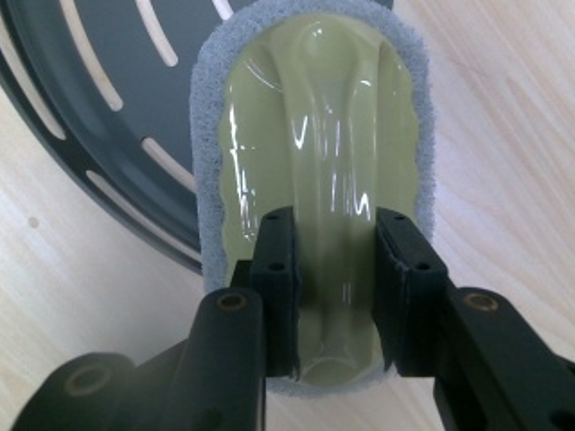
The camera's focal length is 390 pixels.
Operator: Tell me which of the point at [29, 212] and the point at [247, 212] sits nearer to the lens.
Robot: point at [247, 212]
Operator: please estimate depth for the dark grey quarter-round slotted rack at [87, 108]
[m] Number only.
Robot: 0.224
Operator: Estimate how far the point at [70, 142] lies from the dark grey quarter-round slotted rack at [87, 108] in the physical scene. [m] Number only.
Robot: 0.024
Operator: Please give distance of the point at [279, 94] from the point at [247, 212]. [m] Number only.
Robot: 0.032
Operator: The point at [132, 63] is how far from the camera in m? Number only.
Robot: 0.222
